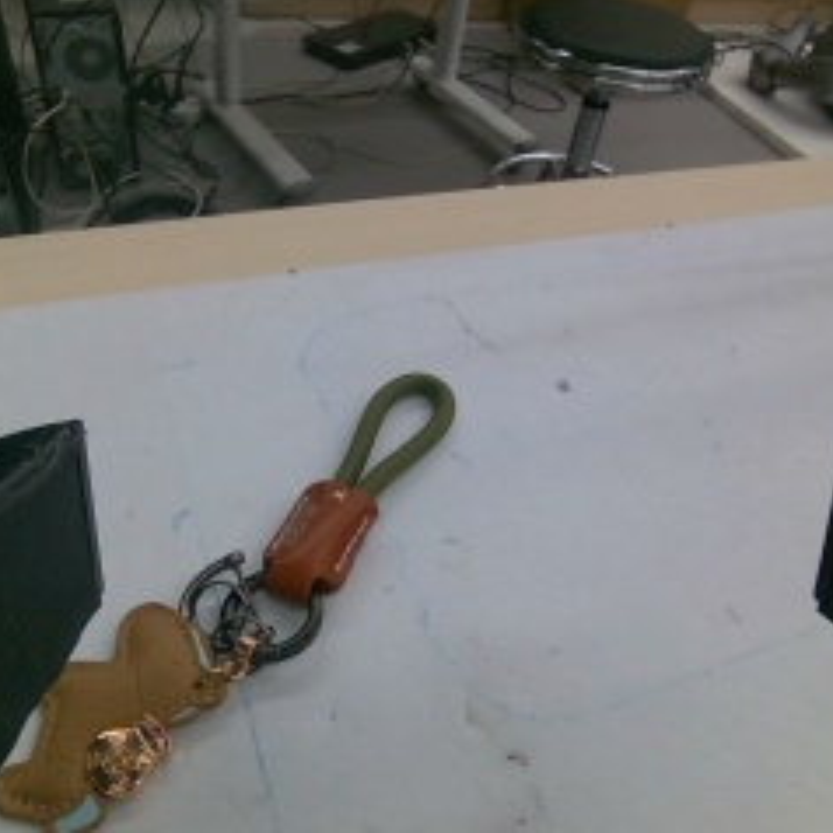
<question>Which is nearest the camera out of the tag at x=313, y=551 and the small copper-coloured pendant at x=127, y=750?</question>
<answer>The small copper-coloured pendant.</answer>
<question>How wide does the tag at x=313, y=551 measure in cm?</question>
<answer>2.1 centimetres.</answer>
<question>Longest visible extent of the tag at x=313, y=551 in cm?</question>
<answer>3.8 centimetres.</answer>
